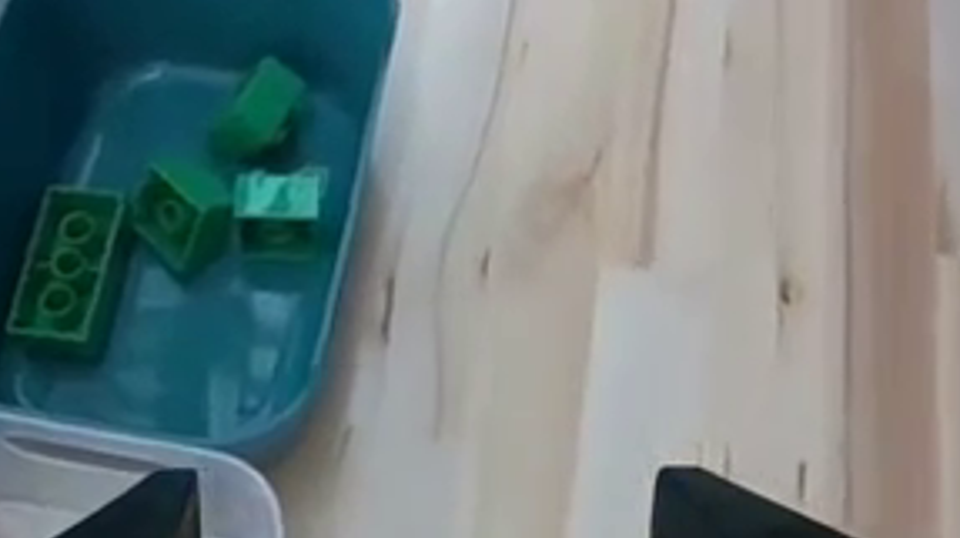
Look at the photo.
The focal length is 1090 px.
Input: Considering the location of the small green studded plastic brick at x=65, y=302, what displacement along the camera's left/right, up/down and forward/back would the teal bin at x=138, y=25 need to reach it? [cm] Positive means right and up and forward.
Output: (-2, -12, -4)
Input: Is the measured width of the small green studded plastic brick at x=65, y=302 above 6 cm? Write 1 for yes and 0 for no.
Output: 0
